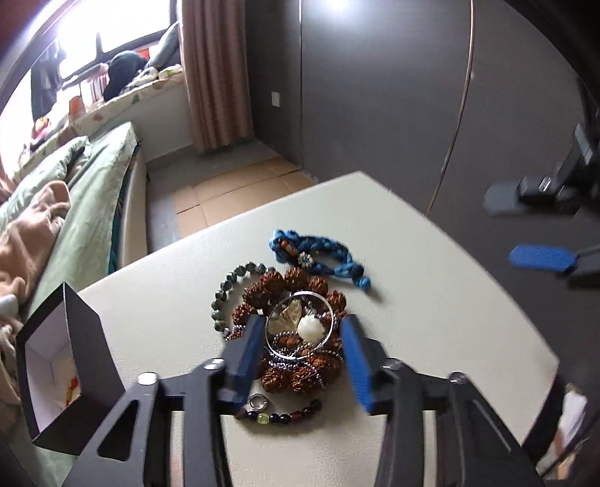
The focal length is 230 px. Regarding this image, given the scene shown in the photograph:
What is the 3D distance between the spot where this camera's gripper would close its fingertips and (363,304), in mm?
66

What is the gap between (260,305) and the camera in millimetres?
157

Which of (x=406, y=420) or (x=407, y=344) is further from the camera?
(x=407, y=344)

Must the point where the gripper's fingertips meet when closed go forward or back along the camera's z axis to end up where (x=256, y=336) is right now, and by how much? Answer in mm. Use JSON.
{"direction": "back", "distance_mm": 36}

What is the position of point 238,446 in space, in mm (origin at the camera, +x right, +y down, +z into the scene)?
(-40, 118, 107)

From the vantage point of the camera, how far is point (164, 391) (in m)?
0.06

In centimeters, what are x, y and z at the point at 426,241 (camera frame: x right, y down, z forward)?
(12.9, -1.9, 21.4)

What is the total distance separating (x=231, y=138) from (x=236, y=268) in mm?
1496

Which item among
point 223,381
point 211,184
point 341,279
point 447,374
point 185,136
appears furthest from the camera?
point 185,136

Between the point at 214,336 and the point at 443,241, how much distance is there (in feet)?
0.78

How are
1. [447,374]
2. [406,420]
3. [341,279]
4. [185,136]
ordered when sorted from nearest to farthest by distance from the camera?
[406,420] < [447,374] < [341,279] < [185,136]

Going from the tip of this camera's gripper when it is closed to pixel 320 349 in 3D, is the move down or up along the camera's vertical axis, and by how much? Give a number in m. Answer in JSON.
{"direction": "down", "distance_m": 0.021}

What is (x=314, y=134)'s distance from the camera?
91.1cm

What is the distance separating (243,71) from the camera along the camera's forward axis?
1065 millimetres

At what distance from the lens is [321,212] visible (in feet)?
0.80

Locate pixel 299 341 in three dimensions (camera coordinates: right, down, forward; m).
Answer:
(-0.001, 0.052, 0.140)

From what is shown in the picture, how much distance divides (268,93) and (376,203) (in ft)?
4.10

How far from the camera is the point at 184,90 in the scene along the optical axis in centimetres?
103.1

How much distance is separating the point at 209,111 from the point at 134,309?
1.41 metres

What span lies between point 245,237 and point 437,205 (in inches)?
21.89

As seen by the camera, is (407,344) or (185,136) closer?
(407,344)

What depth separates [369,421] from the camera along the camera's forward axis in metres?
0.12

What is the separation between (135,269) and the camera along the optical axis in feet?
0.65

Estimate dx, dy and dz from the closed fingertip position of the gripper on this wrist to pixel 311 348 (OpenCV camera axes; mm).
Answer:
(6, 20, 6)

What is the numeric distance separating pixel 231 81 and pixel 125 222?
44.95 inches

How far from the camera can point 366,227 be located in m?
0.23

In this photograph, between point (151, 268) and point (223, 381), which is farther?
point (151, 268)
